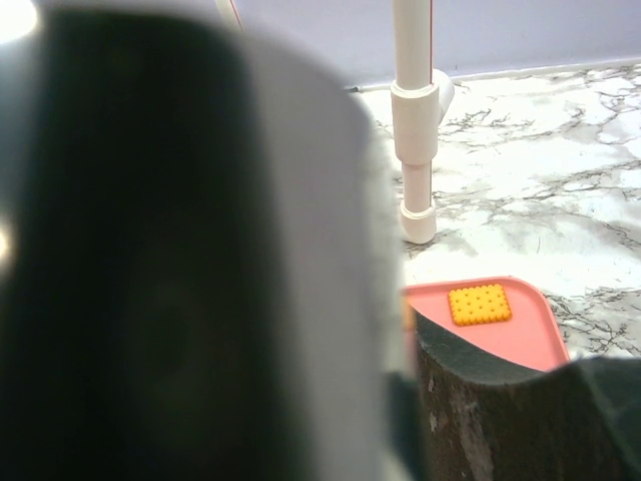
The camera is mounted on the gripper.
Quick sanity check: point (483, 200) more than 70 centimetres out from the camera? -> Nope
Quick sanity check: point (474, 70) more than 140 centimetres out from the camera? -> Nope
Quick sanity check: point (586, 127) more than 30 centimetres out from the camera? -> Yep
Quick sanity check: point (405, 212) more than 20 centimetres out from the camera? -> Yep
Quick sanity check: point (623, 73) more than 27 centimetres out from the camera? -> Yep
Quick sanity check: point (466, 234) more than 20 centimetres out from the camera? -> Yep
